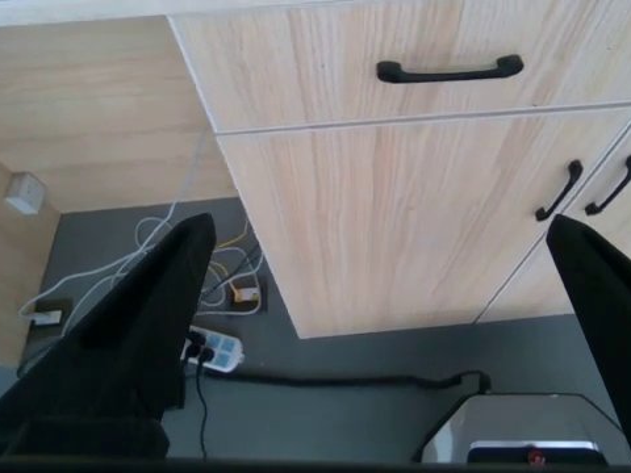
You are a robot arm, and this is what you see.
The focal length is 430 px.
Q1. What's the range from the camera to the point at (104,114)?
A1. Maybe 39.4 inches.

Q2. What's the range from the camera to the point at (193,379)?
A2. Maybe 41.8 inches.

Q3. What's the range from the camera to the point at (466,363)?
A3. Maybe 40.3 inches.

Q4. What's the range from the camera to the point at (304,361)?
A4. Maybe 41.7 inches.

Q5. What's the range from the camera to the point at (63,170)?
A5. Maybe 45.1 inches.

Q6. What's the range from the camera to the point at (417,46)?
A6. Maybe 14.0 inches.

